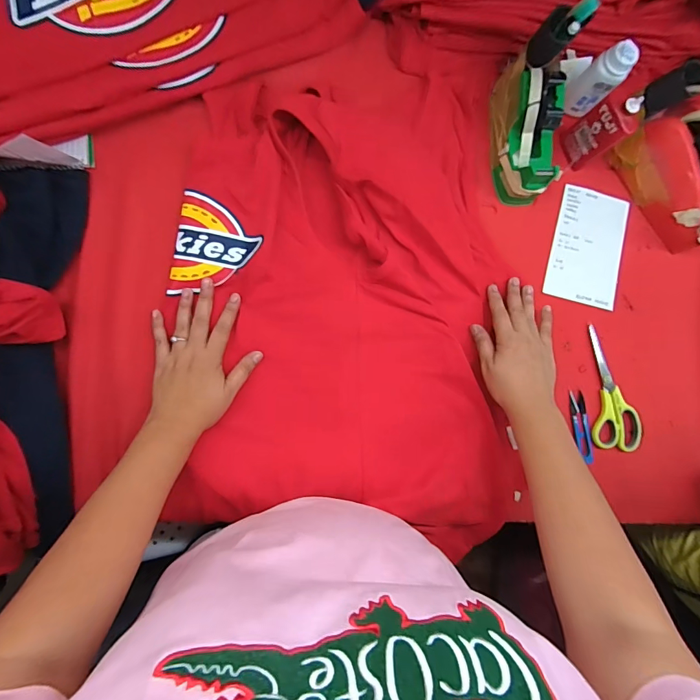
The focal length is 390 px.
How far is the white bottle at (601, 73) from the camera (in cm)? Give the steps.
Edge pixels: (564, 111), (638, 47)
True span ≈ 13.0 cm
Apparent span = √((638 - 564)² + (111 - 47)²) = 98 px
Distance from the camera = focal length · true span / apparent span = 390 · 13.0 / 98 = 51.7 cm
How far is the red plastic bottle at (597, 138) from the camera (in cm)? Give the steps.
Edge pixels: (564, 155), (643, 98)
True span ≈ 13.0 cm
Apparent span = √((643 - 564)² + (155 - 98)²) = 97 px
Distance from the camera = focal length · true span / apparent span = 390 · 13.0 / 97 = 52.3 cm
